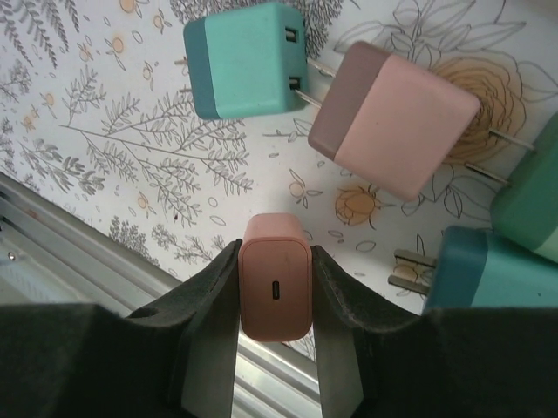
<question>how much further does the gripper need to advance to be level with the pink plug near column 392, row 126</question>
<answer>Approx. 1.1cm</answer>
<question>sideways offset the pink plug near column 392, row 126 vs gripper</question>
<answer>Right 3.8cm</answer>
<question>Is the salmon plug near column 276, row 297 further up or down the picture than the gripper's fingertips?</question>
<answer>Down</answer>
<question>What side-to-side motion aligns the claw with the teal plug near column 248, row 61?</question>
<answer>Left 1.1cm</answer>
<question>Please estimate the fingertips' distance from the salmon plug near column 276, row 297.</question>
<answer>Approx. 2.6cm</answer>
